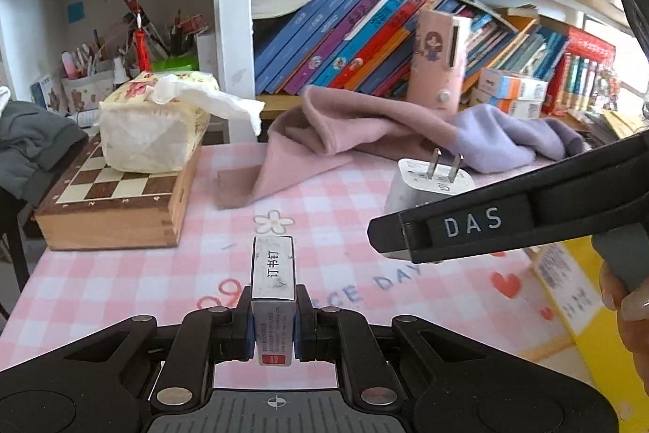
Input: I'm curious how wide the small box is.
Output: about 1.4 cm
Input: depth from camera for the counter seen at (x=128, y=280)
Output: about 28.2 cm
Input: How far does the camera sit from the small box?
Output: about 11.2 cm
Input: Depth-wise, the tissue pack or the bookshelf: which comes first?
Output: the tissue pack
